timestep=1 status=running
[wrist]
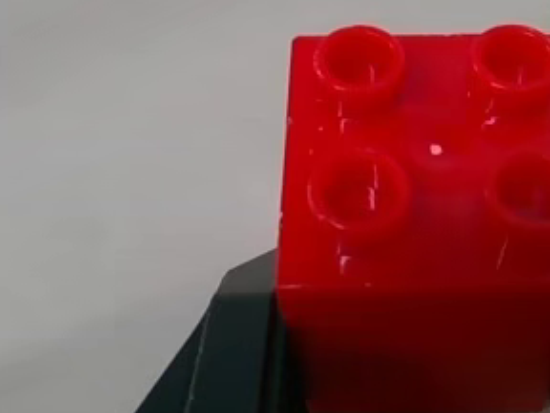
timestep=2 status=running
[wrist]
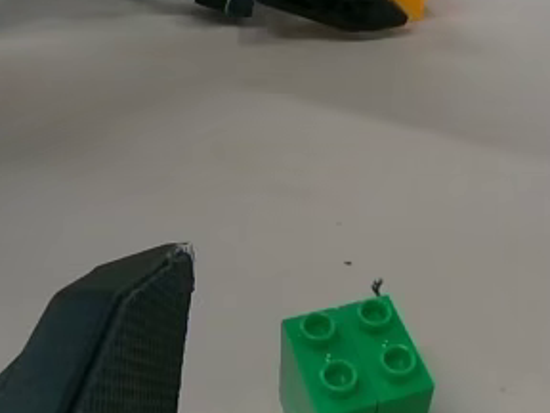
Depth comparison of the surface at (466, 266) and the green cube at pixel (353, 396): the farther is the surface at (466, 266).
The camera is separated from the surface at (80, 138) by 30.8 centimeters.
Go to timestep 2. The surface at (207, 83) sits 33.6 centimeters from the camera.
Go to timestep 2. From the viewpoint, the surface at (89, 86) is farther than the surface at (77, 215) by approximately 5.5 centimeters.
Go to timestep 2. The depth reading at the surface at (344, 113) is 32.2 centimeters.
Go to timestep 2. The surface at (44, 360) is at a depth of 7.1 centimeters.
